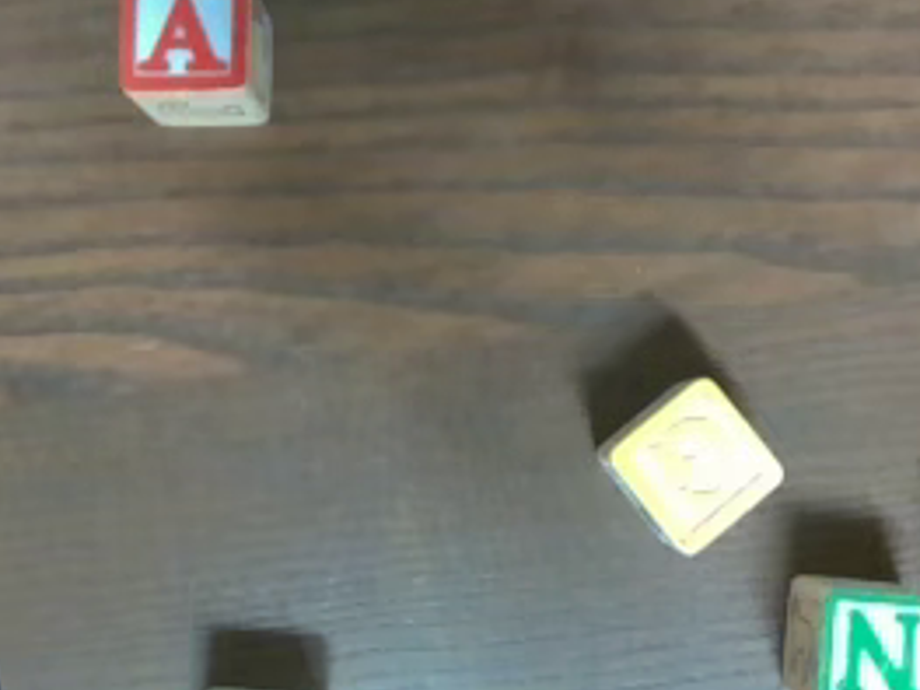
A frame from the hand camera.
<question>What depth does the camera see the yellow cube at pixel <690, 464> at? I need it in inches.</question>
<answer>10.3 inches</answer>
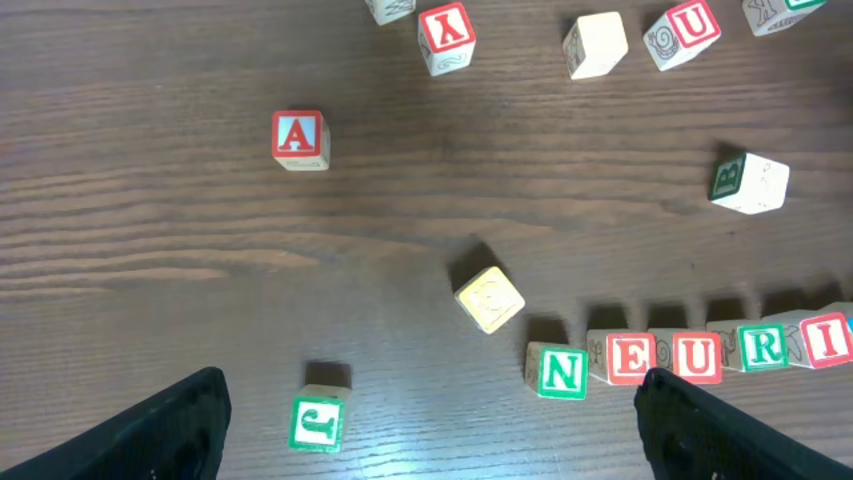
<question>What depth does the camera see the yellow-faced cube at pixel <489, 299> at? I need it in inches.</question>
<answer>10.3 inches</answer>
